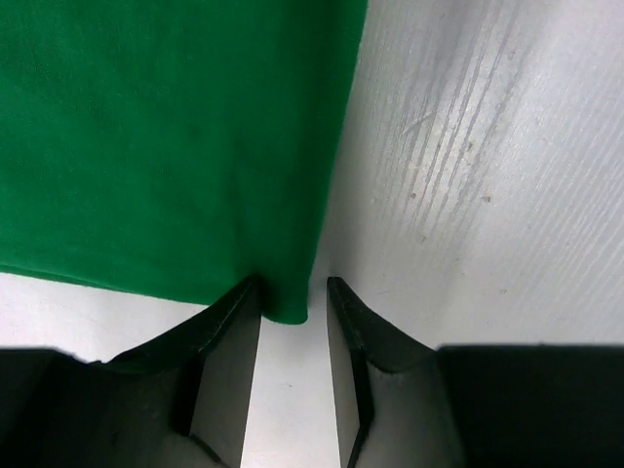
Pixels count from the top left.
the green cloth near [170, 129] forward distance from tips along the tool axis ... 2.5 cm
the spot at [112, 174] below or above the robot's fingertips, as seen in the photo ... Above
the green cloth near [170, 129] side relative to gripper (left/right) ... Left
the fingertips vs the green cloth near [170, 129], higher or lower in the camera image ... Lower
